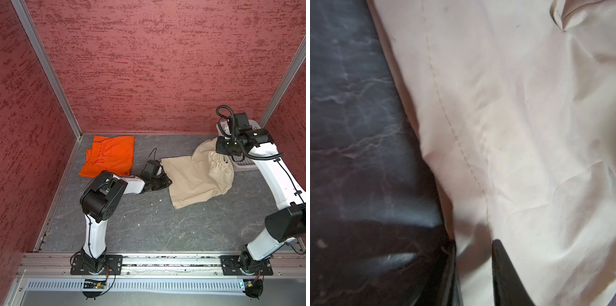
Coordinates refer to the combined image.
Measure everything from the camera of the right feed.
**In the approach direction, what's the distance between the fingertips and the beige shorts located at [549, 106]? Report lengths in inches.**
about 3.5 inches

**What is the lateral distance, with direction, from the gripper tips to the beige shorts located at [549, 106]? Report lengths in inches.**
right: 2.7 inches

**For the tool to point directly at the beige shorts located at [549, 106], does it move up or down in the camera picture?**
up

